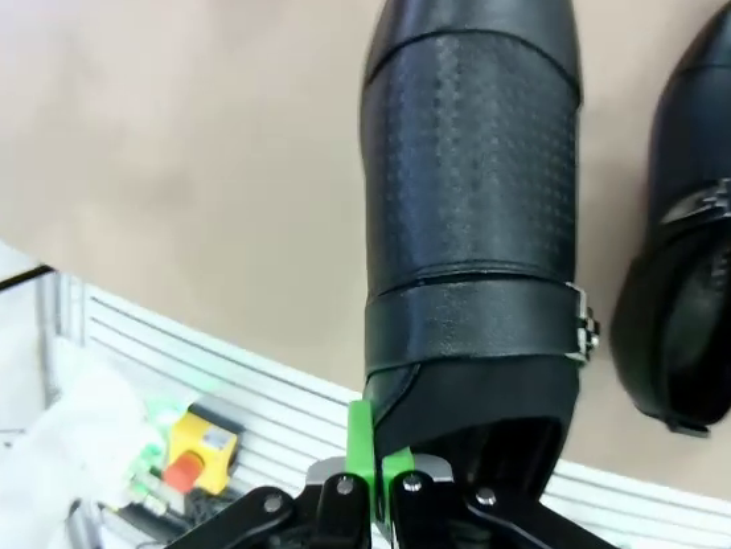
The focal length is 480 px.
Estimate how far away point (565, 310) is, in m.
0.124
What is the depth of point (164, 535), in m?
0.636
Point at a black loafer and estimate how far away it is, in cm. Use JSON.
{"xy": [476, 324], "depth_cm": 11.8}
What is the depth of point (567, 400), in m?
0.124
